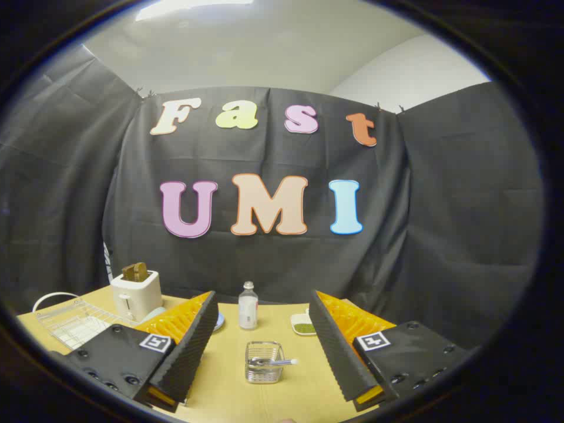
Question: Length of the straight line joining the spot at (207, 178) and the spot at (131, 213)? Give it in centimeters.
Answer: 48.6cm.

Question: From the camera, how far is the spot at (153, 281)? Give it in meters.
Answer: 0.486m.

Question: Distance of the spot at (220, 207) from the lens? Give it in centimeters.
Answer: 87.2cm.

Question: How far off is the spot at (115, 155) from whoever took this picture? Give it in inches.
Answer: 32.0in.

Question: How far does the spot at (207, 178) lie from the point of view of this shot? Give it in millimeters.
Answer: 889mm.

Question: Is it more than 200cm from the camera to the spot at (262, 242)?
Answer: No.

